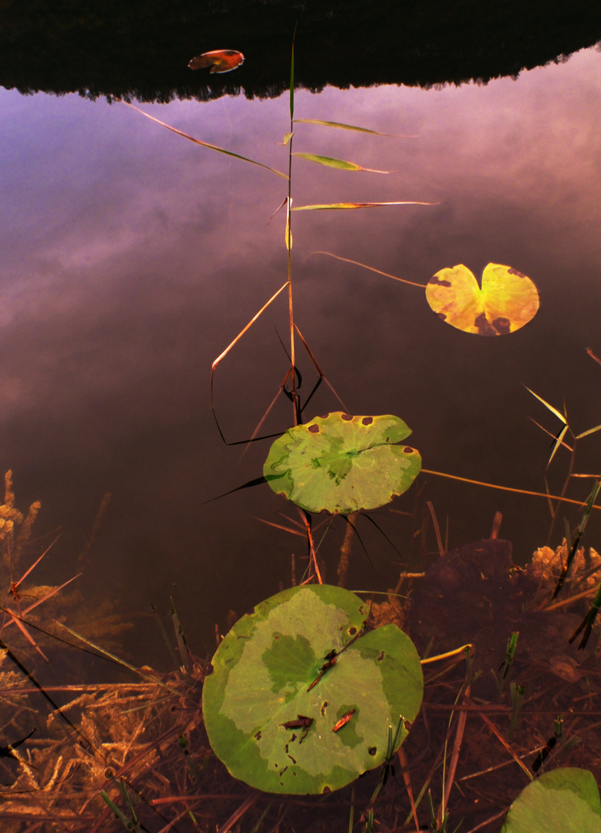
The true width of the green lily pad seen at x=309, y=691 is 20 centimeters.
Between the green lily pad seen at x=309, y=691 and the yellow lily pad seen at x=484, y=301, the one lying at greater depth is the yellow lily pad.
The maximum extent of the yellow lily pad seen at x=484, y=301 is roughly 18 centimeters.
